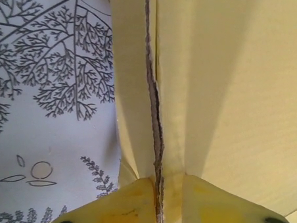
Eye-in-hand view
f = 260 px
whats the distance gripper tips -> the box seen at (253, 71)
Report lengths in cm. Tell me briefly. Measured at the fingertips, my distance to the box seen at (253, 71) is 5.9 cm.
